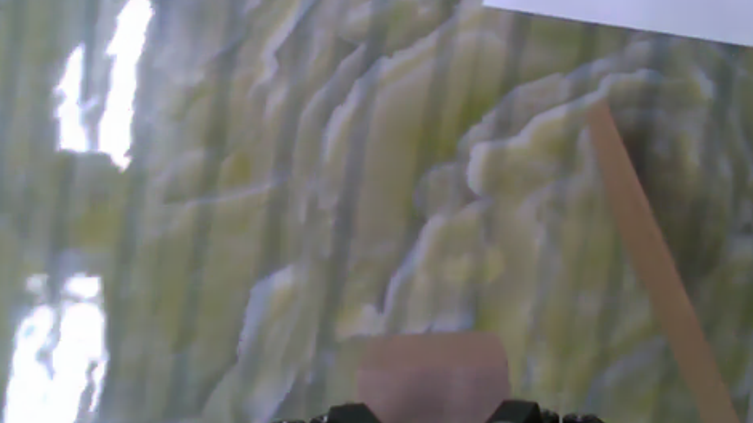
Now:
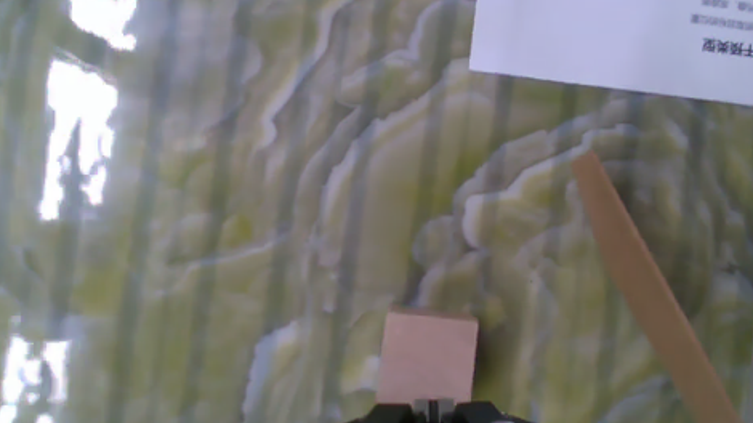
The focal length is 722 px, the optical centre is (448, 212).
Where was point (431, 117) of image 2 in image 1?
[440, 57]
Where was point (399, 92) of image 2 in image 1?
[408, 31]
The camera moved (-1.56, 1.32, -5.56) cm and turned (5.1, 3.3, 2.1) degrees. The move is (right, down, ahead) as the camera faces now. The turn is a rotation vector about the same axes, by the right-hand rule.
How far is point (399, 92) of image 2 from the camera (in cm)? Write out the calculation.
Same point in image 1: (408, 31)
Lens distortion: small
Without the rotation = (408, 31) rotated by (-5.1, -3.3, -2.1) degrees = (362, 100)
Parallax in x = 362 - 399 = -37 px
Pixels from centre = 362 - 448 = -86 px
Depth = (focal length × move right - pixels from centre × move ahead) / parallax = (722 × (-1.56) - (-86) × (-5.56)) / (-37) = (-1126.32 - 478.16) / (-37) = -1604.48 / (-37) = 43.4 cm
